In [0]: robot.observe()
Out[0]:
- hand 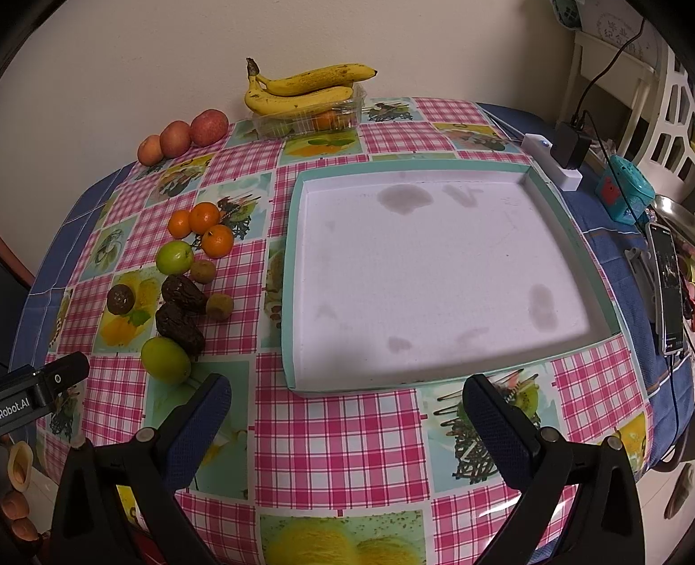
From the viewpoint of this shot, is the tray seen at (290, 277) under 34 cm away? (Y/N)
Y
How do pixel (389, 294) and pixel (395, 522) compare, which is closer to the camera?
pixel (395, 522)
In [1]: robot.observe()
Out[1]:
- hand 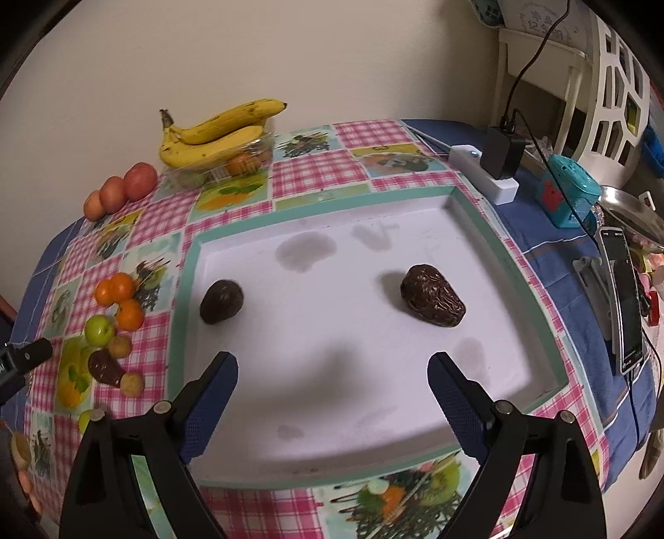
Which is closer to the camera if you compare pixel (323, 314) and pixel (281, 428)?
pixel (281, 428)
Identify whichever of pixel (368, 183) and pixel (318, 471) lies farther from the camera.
pixel (368, 183)
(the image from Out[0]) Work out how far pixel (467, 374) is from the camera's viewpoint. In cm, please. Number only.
18.4
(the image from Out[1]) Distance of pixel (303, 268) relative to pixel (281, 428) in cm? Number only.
13.9
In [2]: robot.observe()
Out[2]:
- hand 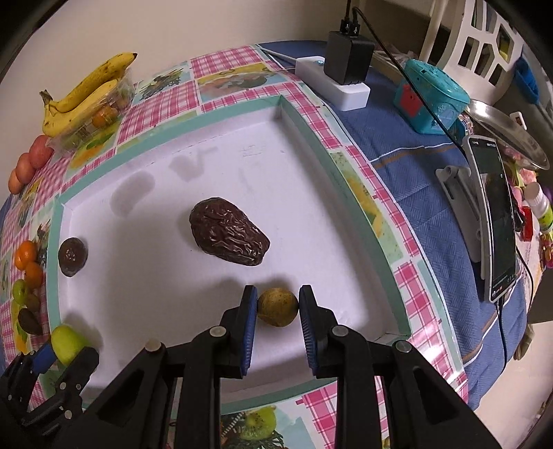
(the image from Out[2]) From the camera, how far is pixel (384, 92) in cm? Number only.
23.5
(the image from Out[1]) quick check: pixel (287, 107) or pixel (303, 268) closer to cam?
pixel (303, 268)
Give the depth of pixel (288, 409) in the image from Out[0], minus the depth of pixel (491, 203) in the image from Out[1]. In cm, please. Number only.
-8.3
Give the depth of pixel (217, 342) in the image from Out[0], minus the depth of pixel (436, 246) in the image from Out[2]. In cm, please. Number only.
7.1
